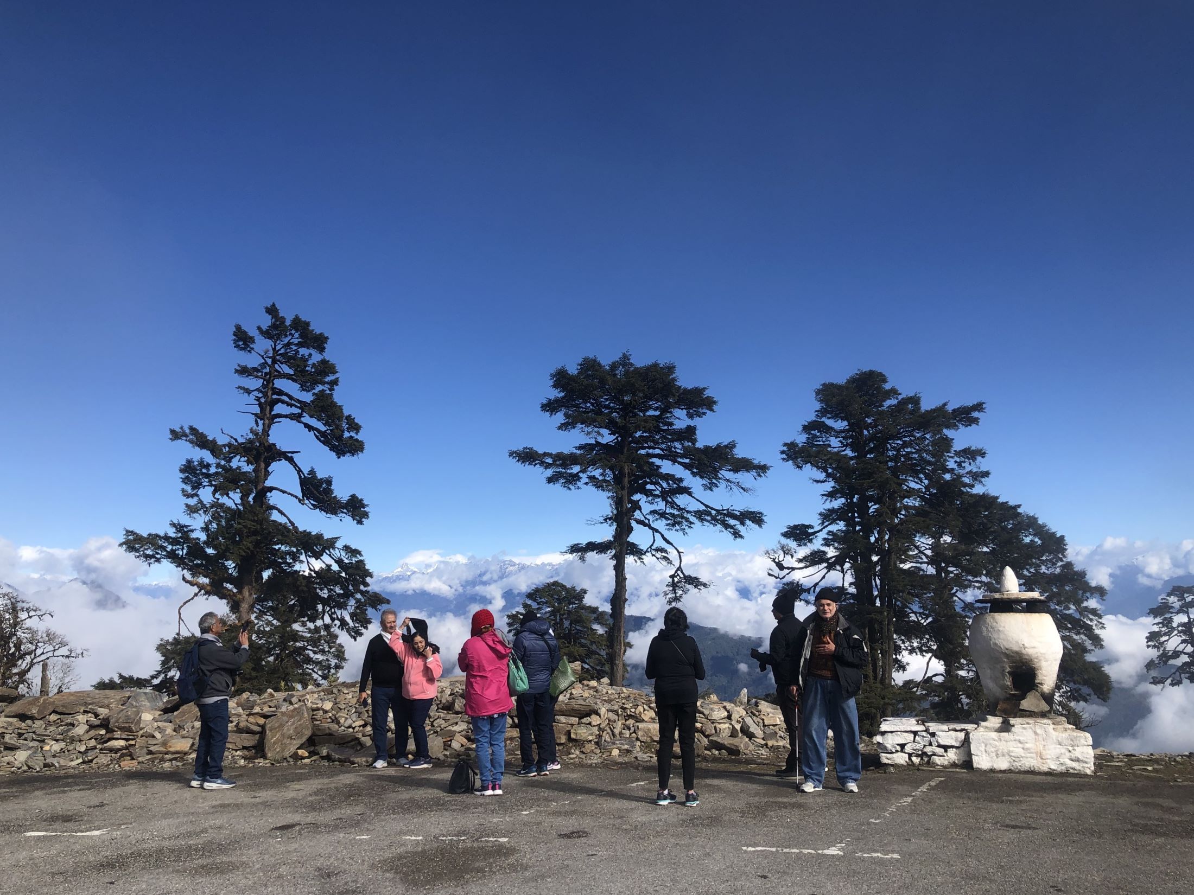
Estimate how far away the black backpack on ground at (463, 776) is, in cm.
730.1
